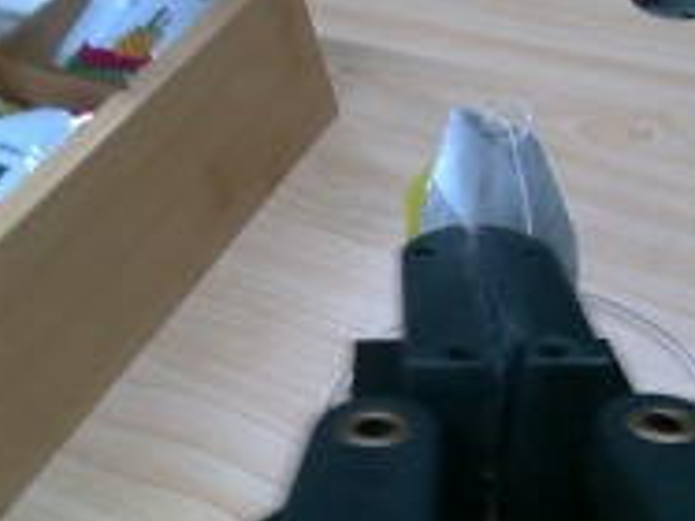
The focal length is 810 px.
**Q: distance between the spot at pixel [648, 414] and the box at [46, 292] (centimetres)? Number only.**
20.8

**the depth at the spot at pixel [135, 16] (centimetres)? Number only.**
29.4

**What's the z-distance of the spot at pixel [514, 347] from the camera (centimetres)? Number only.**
8.2

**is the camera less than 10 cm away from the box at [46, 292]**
No

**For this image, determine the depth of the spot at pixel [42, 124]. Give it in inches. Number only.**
10.5

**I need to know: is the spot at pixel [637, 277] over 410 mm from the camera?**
No

